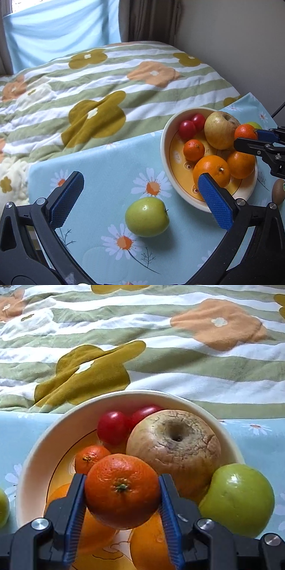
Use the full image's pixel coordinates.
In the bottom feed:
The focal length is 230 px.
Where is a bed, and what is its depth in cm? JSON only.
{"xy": [120, 347], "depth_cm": 59.5}
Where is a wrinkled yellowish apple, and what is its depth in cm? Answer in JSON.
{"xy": [174, 444], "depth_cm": 15.2}
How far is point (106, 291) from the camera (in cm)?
78.2
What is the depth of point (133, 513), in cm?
9.8
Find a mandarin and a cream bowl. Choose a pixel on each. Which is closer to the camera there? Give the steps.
Mandarin: at (123, 491), depth ≈ 9.9 cm
Cream bowl: at (34, 462), depth ≈ 20.8 cm
Compare the depths: 9.9 < 20.8
Closer: mandarin
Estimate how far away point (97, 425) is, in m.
0.228
